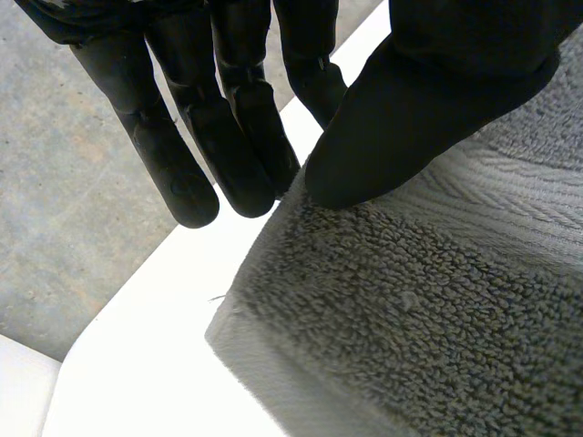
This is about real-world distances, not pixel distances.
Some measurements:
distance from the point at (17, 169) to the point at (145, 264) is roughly 19.2 cm
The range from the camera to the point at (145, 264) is 50.7 cm.
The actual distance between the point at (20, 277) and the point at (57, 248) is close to 5.6 cm.
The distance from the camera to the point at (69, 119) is 44.1 cm.
